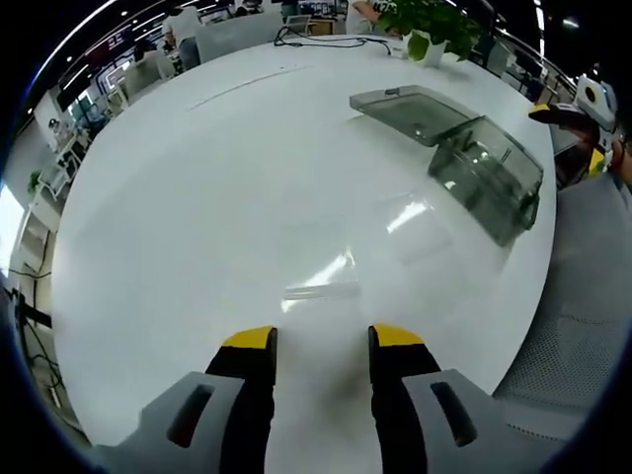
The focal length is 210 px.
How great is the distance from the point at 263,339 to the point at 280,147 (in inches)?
7.23

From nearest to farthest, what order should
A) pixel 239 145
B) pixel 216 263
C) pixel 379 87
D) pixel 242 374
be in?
pixel 242 374 → pixel 216 263 → pixel 239 145 → pixel 379 87

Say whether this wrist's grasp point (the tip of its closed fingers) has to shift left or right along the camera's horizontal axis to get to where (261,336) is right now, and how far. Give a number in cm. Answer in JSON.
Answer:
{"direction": "left", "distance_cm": 3.4}

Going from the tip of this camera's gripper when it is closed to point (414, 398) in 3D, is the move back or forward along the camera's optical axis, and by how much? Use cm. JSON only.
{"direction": "back", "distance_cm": 7.5}

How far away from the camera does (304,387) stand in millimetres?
104

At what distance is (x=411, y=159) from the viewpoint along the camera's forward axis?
0.19 m

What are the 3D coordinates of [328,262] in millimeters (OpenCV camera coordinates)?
(5, 18, 144)

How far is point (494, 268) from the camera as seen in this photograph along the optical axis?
136 millimetres

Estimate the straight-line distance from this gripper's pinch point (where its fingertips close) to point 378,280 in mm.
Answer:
50

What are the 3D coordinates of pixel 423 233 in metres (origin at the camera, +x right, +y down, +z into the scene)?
(0.082, -0.002, 0.153)

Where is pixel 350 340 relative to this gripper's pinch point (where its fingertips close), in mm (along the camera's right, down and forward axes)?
(15, 7, 3)

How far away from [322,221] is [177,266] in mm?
127

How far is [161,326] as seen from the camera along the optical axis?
0.384 feet

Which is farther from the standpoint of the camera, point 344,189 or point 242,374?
point 344,189

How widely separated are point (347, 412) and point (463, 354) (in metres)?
0.09

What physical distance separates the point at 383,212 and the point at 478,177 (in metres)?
0.15

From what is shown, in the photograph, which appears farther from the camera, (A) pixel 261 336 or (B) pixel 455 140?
(B) pixel 455 140

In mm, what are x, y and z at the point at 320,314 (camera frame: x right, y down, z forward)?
(0, 50, 127)

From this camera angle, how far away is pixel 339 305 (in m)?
0.13

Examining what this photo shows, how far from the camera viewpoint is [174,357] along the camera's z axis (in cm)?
10.7

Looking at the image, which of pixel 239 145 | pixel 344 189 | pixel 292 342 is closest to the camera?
pixel 292 342

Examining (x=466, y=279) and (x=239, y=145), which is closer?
(x=466, y=279)

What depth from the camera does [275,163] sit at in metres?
0.19

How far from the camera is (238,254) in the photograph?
0.482 ft

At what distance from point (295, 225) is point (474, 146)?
0.27 m

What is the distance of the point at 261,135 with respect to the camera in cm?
21.6

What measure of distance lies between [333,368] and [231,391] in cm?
7.6
